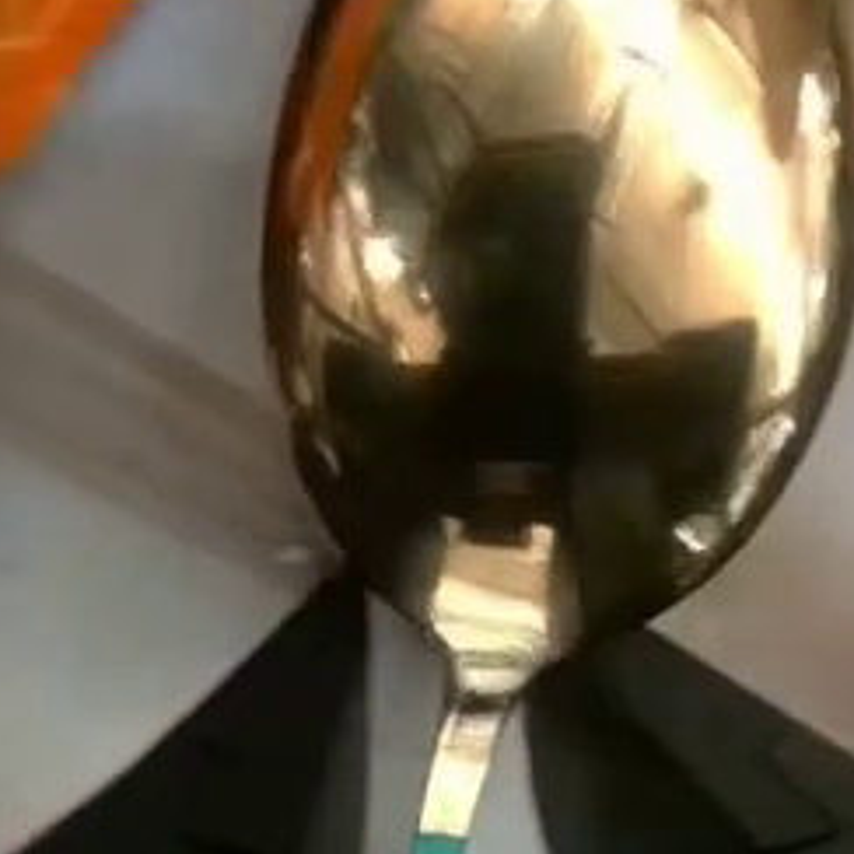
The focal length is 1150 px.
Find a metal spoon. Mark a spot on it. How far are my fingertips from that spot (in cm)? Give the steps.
Where the fingertips would meet: pixel (468, 640), depth ≈ 10.9 cm
Metal spoon: pixel (561, 229), depth ≈ 7.7 cm
Ahead = object depth - fingertip depth = 7.7 - 10.9 = -3.2 cm
Right of the fingertips ≈ 0.3 cm
Down from the fingertips ≈ -3.3 cm
Total distance = √(ahead² + right² + down²) = √((-3.2)² + 0.3² + (-3.3)²) = 4.6 cm
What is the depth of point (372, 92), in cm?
7.6
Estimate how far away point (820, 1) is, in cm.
7.5
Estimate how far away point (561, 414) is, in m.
0.08
